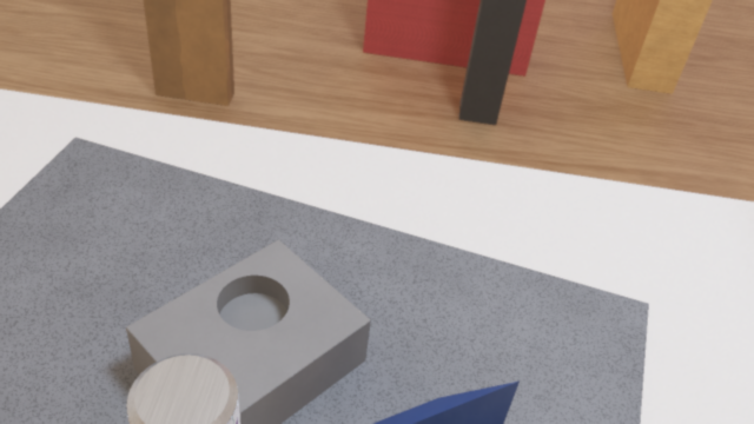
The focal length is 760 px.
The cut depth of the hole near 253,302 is 2.0 cm.
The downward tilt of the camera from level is 43 deg.
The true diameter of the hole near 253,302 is 5.0 cm.
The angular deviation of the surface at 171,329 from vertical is 90 deg.
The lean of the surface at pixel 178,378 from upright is 90 deg.
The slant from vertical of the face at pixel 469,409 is 0 deg.
